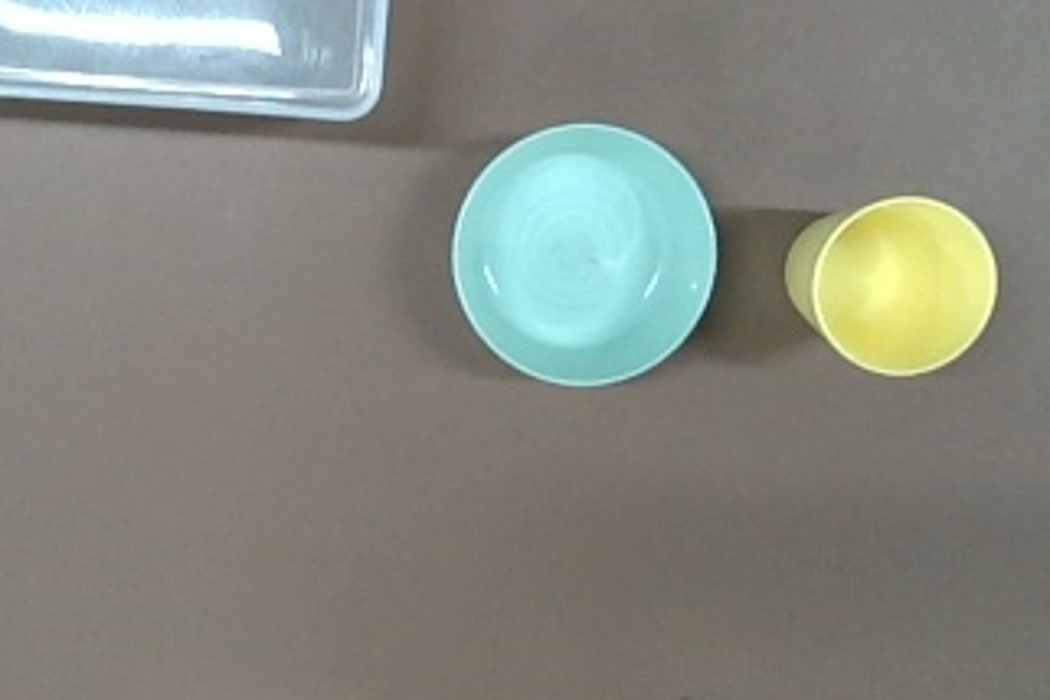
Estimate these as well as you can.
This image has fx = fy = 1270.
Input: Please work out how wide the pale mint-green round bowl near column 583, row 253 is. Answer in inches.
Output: roughly 4.8 in
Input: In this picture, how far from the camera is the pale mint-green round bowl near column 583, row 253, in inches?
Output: roughly 24.5 in
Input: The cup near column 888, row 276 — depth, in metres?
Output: roughly 0.601 m
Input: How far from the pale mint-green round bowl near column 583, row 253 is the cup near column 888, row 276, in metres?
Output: roughly 0.144 m
